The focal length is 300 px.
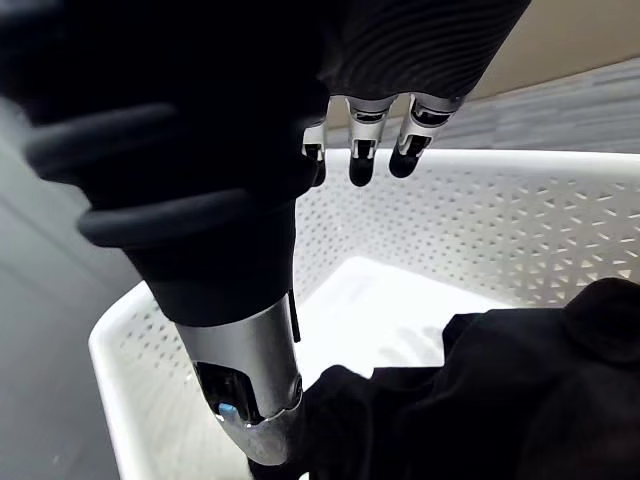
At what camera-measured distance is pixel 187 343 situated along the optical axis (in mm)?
67

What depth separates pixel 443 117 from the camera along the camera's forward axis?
0.121 metres

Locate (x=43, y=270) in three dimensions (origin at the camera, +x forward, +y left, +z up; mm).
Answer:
(331, 290, -20)

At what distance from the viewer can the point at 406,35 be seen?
0.211ft

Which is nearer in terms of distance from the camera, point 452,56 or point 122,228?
point 122,228

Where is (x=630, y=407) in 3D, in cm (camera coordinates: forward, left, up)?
(7.7, -8.4, -4.1)

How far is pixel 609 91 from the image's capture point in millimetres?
194

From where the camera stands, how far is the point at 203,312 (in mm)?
60

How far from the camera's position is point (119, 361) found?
0.218 metres

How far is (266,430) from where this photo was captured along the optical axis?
0.076 m

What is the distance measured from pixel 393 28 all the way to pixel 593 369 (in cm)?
10.8

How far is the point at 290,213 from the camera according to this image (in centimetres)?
6.1

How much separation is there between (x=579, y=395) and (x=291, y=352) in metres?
0.084

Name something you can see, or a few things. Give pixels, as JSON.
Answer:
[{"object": "clothes", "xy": [501, 400]}, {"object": "basket wall", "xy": [480, 229]}]

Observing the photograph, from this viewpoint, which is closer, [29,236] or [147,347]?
[147,347]

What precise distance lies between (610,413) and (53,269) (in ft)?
1.468

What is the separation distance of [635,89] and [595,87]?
0.023 meters

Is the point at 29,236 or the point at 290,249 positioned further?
the point at 29,236
